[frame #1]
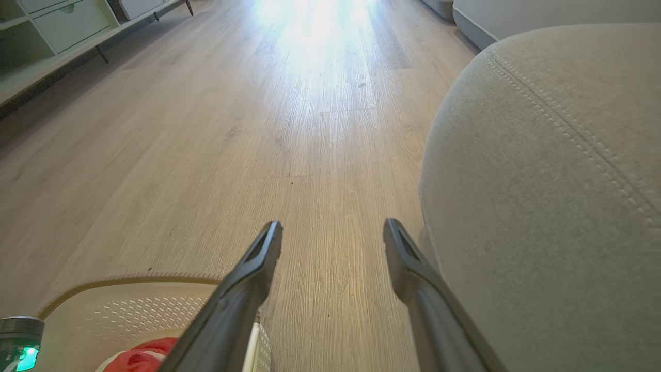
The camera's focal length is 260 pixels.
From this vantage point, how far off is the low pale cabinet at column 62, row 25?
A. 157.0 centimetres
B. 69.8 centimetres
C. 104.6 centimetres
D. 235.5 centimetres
C

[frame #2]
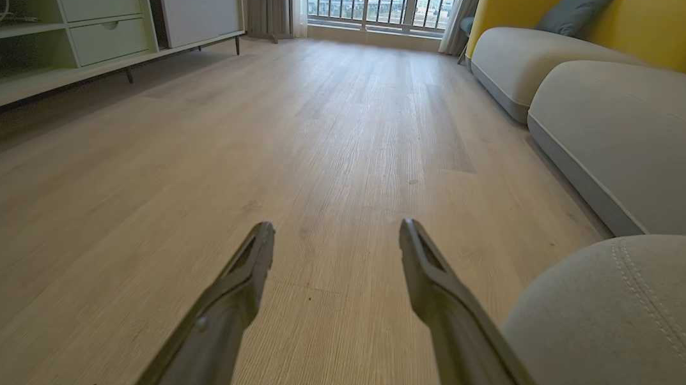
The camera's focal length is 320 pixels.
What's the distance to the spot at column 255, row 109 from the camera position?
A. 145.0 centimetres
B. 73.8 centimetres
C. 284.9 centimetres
A

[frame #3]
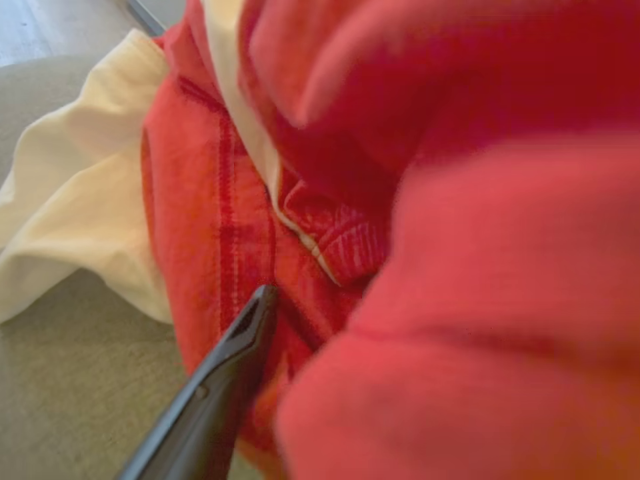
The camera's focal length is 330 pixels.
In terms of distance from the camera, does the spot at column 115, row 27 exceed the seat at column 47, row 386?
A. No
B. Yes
B

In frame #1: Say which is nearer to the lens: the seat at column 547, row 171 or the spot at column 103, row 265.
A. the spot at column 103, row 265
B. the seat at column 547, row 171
B

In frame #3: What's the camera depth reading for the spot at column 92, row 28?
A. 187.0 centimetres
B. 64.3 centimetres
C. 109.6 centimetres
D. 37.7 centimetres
C

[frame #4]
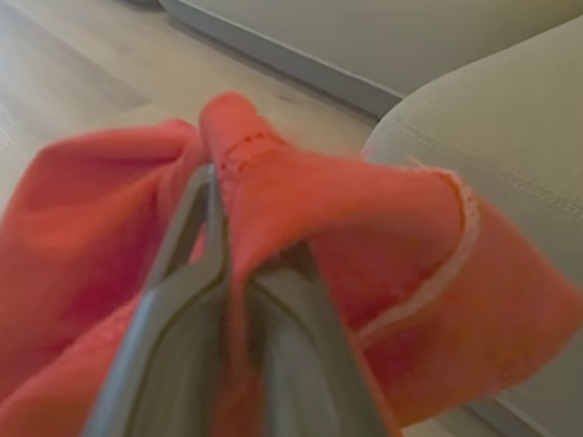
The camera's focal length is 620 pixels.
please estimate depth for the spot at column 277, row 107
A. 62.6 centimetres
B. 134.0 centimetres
B

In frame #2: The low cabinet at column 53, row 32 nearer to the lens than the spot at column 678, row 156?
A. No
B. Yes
A

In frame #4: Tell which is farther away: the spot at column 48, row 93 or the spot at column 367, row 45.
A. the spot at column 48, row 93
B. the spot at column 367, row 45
A

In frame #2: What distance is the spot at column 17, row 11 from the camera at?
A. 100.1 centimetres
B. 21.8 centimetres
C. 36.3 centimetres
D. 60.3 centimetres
A

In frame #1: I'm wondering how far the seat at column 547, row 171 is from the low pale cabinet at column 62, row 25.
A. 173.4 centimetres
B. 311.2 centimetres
A

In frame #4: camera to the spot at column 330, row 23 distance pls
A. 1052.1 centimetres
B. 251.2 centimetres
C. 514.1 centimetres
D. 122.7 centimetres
D

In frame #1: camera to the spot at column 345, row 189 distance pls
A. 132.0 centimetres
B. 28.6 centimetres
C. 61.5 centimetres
C

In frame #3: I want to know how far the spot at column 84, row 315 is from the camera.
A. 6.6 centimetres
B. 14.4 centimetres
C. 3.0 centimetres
B

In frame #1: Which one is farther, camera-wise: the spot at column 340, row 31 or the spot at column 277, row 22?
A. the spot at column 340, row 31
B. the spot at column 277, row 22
B

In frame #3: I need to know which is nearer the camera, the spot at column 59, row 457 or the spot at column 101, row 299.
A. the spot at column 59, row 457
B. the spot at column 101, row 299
A

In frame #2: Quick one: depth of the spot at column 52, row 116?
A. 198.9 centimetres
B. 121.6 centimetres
B

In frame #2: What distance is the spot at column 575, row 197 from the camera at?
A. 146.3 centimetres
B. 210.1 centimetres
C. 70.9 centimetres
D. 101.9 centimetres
D

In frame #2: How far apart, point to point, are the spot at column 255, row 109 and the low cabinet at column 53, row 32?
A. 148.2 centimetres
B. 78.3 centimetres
B

